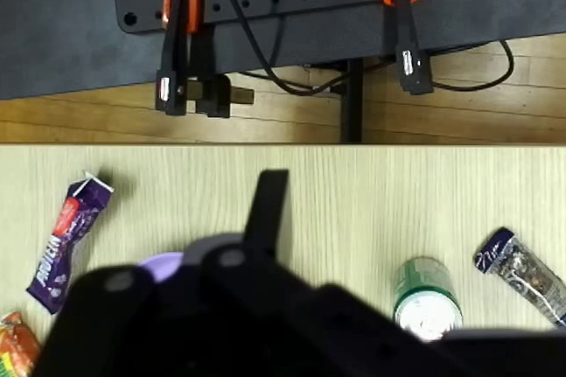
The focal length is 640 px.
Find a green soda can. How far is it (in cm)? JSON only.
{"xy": [424, 280], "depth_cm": 52.9}
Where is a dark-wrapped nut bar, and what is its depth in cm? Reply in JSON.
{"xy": [536, 280], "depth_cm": 57.8}
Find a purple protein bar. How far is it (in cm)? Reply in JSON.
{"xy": [69, 242], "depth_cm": 61.1}
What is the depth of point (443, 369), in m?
0.078
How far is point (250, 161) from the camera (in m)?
0.622
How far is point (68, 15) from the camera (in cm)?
56.4
